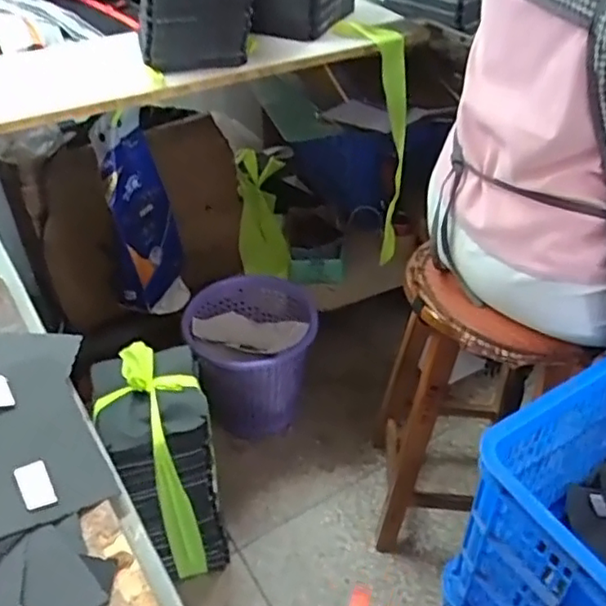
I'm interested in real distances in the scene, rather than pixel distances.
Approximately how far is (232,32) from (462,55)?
2.643ft

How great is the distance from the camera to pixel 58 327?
60.49 inches

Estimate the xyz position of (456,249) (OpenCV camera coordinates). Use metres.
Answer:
(0.218, -0.076, 0.910)

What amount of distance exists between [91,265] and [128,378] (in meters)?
0.725

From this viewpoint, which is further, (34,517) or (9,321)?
(9,321)

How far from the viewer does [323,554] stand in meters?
1.277

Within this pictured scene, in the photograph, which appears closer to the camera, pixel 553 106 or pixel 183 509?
pixel 553 106

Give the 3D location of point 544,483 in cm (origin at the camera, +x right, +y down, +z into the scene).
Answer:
(33.9, 25.4, 90.3)

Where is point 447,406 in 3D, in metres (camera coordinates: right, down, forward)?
(0.297, 0.212, 1.316)

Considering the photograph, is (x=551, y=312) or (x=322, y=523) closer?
(x=551, y=312)

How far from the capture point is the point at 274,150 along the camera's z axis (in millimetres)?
2325

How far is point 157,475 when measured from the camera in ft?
3.363

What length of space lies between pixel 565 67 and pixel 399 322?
109.5 centimetres

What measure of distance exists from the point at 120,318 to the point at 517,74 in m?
1.258

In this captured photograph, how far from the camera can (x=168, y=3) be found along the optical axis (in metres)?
1.135

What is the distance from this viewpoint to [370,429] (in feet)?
5.167

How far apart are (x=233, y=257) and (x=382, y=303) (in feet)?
1.676

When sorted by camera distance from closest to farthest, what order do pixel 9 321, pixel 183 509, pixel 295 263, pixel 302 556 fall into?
pixel 9 321, pixel 183 509, pixel 302 556, pixel 295 263

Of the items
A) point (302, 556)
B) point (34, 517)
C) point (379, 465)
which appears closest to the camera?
point (34, 517)

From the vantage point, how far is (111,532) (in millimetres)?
455

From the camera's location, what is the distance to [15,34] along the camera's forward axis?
4.365ft

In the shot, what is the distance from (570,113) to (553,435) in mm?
398

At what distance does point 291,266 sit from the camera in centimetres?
161.2
